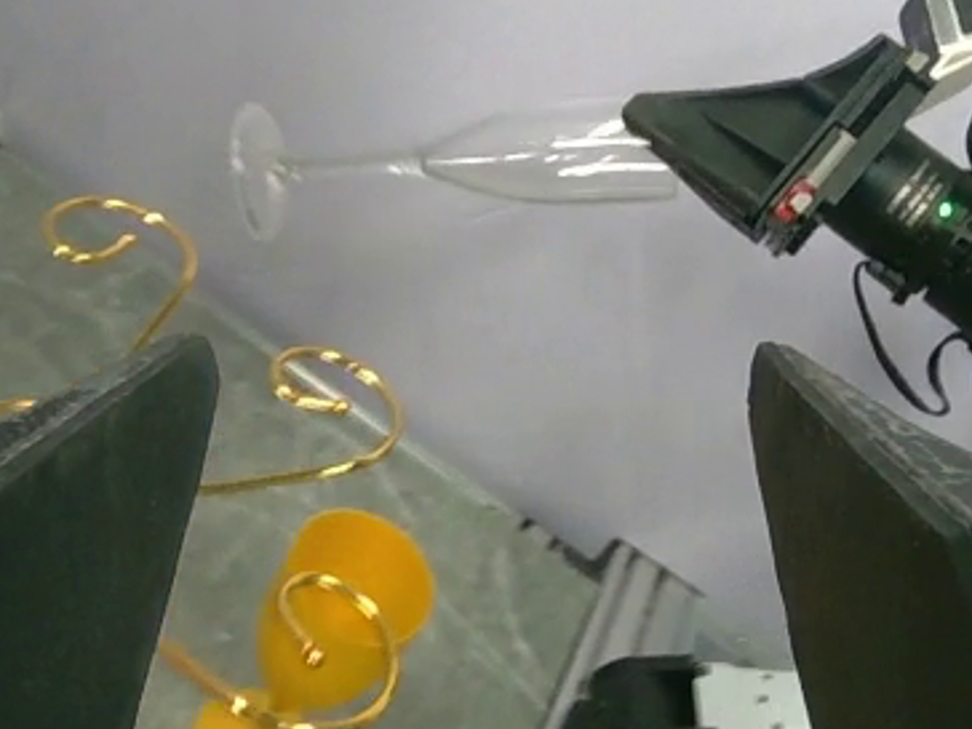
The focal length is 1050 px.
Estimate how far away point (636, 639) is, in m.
0.843
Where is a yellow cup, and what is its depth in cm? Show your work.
Location: (359, 548)
Edge pixels: (296, 707), (388, 524)
Span in the image = √((388 - 296)² + (707 - 524)²) = 205 px
Actual span ≈ 10.4 cm
Depth = focal length · actual span / span in the image = 1050 · 10.4 / 205 = 53.3 cm
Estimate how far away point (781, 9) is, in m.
0.751
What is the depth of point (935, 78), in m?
0.461
